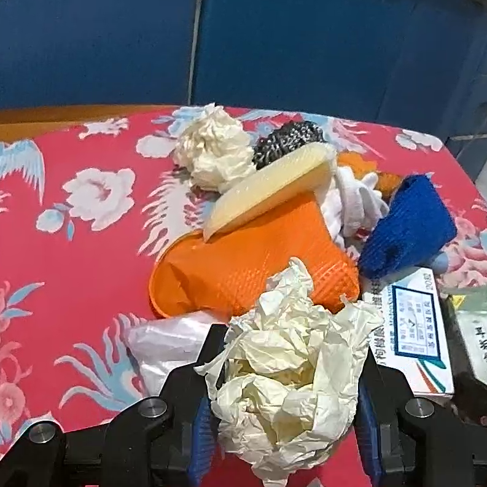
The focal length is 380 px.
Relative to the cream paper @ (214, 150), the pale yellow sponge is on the right in the image.
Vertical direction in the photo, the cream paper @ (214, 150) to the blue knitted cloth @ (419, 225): down.
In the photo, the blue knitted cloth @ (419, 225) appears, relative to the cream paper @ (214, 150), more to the right.
